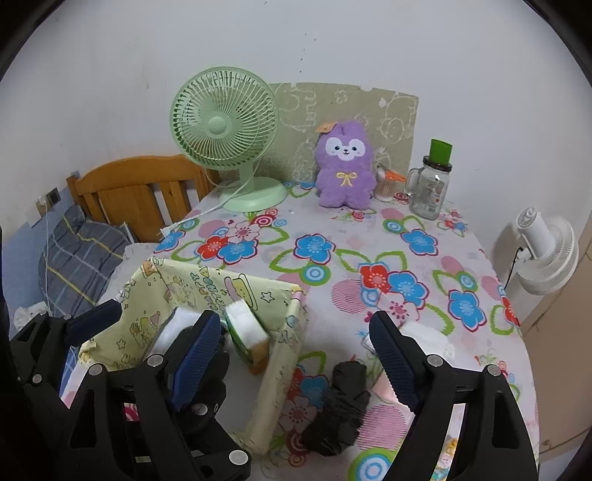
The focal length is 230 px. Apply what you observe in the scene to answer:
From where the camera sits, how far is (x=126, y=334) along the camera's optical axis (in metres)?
0.199

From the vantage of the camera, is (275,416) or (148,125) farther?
(148,125)

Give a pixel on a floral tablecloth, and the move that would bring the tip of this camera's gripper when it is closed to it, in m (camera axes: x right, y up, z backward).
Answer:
(370, 241), offset (0.144, 0.060, -0.289)

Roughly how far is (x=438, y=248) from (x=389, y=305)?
0.200 meters

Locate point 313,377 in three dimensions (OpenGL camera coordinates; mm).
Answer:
(21, -140, -231)

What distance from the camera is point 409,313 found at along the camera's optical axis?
28.8cm

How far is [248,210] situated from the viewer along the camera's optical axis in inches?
20.01

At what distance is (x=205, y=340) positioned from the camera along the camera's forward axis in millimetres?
92

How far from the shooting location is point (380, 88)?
42.6cm

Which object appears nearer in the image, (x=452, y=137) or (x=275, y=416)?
(x=275, y=416)

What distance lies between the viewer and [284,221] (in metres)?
0.477

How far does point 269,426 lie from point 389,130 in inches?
24.98

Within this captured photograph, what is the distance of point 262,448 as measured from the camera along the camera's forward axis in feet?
0.405

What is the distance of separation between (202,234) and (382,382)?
0.416 m

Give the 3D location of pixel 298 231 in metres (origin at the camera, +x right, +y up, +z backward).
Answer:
(0.007, 0.042, -0.446)

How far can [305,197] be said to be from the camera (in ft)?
1.829

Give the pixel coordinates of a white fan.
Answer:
(548,255)

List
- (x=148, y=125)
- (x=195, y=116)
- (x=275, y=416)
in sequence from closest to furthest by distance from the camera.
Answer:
1. (x=275, y=416)
2. (x=195, y=116)
3. (x=148, y=125)

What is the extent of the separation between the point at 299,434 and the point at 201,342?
178 mm
